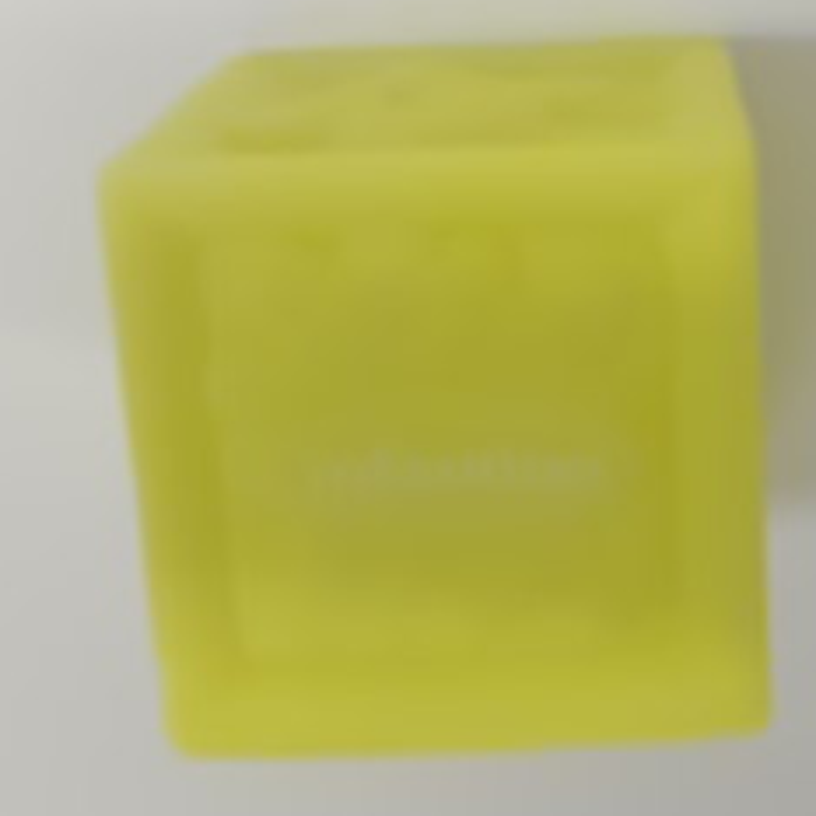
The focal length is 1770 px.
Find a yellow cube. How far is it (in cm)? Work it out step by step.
Pixel: (439, 341)
Opposite edges: (126, 408), (759, 390)
Apparent size = √((759 - 126)² + (408 - 390)²) = 633 px
Real size ≈ 5.5 cm
Depth = focal length · real size / apparent size = 1770 · 5.5 / 633 = 15.4 cm
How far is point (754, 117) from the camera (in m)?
0.195
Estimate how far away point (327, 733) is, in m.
0.160
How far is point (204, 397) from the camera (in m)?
0.154
